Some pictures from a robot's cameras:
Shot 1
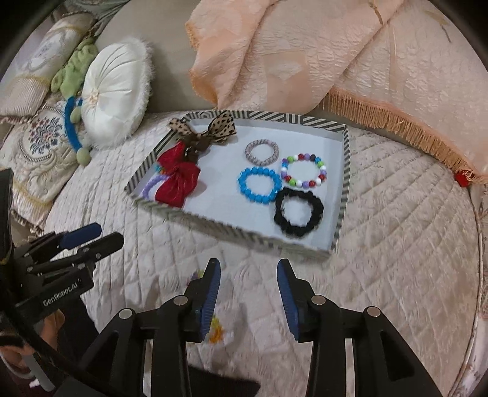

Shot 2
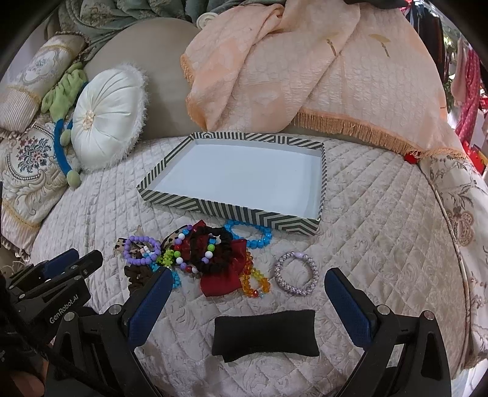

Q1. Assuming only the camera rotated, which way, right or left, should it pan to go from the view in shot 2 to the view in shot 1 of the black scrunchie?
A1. left

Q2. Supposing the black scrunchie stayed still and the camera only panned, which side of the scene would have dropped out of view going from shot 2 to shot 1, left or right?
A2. right

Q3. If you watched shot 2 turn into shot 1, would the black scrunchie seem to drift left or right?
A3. right

